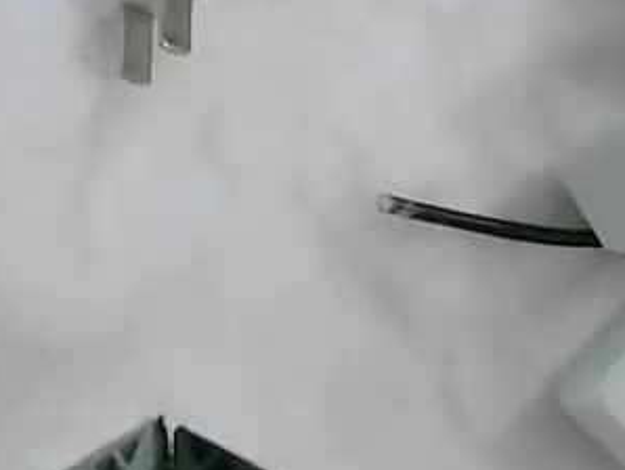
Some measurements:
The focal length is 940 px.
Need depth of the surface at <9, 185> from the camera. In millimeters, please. About 175 mm
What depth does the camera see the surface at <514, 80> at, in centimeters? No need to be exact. About 18 cm
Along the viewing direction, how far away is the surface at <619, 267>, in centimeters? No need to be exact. About 18 cm
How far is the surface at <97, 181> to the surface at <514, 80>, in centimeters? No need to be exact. About 8 cm
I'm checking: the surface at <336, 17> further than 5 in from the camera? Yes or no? Yes
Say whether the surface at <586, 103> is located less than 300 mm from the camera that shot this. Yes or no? Yes
